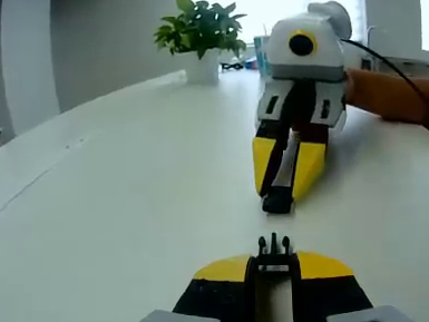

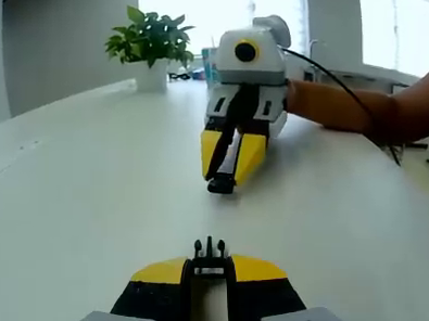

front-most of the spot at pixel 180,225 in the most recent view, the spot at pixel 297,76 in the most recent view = spot at pixel 180,225 in the most recent view
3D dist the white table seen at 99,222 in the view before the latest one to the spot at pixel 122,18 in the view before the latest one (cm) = 275
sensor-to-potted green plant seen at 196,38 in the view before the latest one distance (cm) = 75
